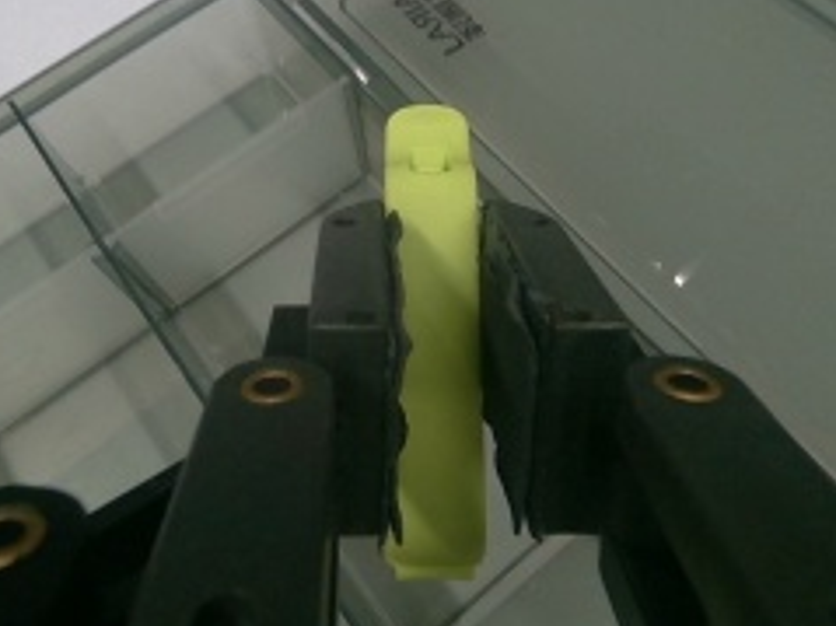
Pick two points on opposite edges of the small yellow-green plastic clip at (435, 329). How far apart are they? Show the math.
True size ≈ 6.0 cm
Edges: (435, 106), (435, 578)
Apparent size = 578 - 106 = 472 px
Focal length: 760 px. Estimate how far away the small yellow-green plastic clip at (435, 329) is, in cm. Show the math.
Distance = focal length · true size / apparent size = 760 · 6.0 / 472 = 9.7 cm
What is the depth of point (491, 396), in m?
0.086
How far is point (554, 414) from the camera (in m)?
0.073
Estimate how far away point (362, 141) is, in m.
0.186
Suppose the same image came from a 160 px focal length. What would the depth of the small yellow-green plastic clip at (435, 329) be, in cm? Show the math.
Distance = focal length · true size / apparent size = 160 · 6.0 / 472 = 2.0 cm
